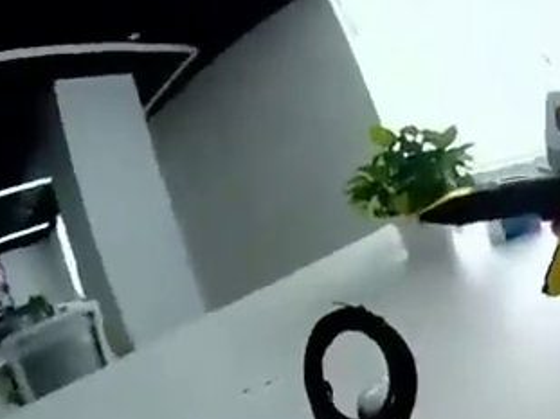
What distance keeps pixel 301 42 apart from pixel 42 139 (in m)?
2.17

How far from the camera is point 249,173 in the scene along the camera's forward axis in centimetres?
301.5

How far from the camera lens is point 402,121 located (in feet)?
7.58

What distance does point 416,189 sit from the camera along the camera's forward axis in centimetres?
87.7

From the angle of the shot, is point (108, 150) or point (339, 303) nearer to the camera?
point (339, 303)

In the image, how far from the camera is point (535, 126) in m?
1.79

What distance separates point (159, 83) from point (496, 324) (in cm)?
340.5

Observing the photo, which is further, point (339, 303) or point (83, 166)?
point (83, 166)

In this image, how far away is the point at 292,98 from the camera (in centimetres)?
269.6

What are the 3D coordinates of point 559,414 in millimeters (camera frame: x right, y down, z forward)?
(242, 158, 223)

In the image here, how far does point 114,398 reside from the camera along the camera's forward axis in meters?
0.57

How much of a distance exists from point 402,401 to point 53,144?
9.948ft

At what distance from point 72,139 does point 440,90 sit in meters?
2.45

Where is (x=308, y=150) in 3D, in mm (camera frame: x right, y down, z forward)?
(204, -425, 2687)

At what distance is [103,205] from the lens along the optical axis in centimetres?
247.2

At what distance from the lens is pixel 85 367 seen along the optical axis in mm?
1300

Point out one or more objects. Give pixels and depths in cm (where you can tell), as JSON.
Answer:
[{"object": "potted plant", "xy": [409, 169], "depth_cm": 90.2}, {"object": "coiled black cable", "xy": [361, 367]}, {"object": "white charger", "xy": [366, 403], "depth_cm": 24.2}]

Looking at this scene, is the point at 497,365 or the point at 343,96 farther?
the point at 343,96
